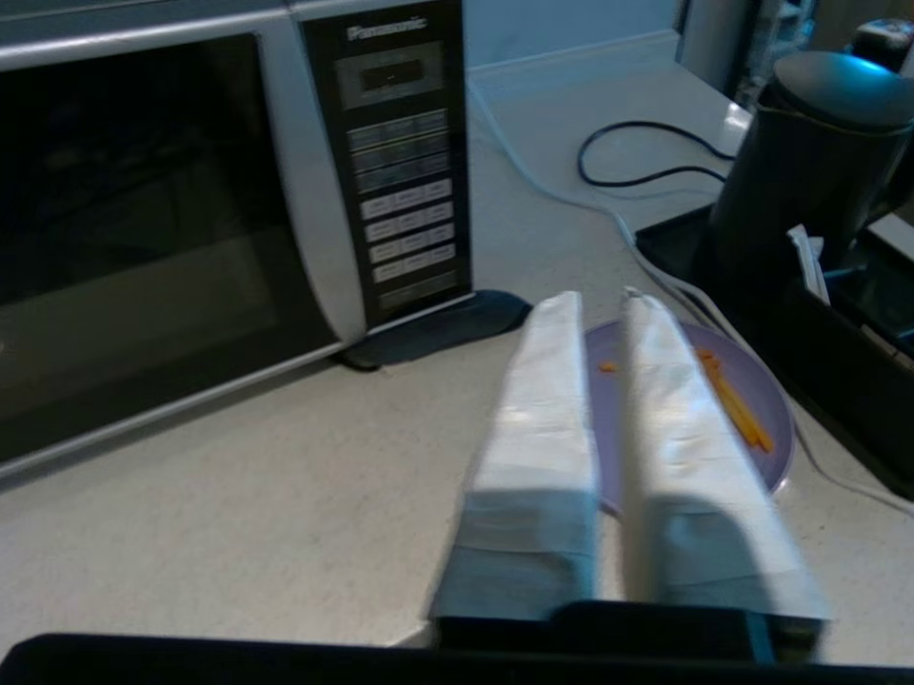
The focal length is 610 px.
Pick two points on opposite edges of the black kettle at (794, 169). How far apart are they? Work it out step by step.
Physical size ≈ 14.9 cm
Edges: (739, 147), (892, 210)
Size in the image = sqrt((892 - 739)^2 + (210 - 147)^2) = 165 px
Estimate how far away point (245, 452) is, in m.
0.46
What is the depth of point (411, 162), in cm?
41.2
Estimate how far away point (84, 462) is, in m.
0.45
